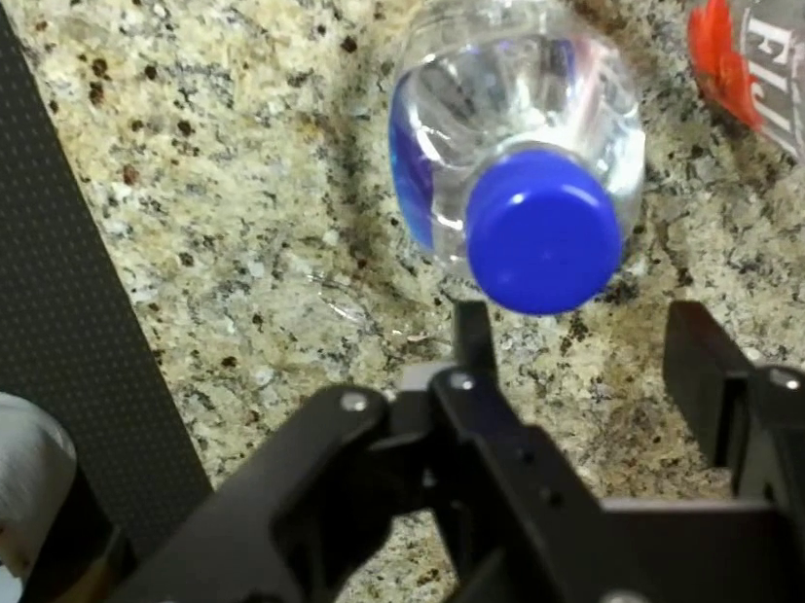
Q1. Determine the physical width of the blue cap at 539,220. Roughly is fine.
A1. 3 cm

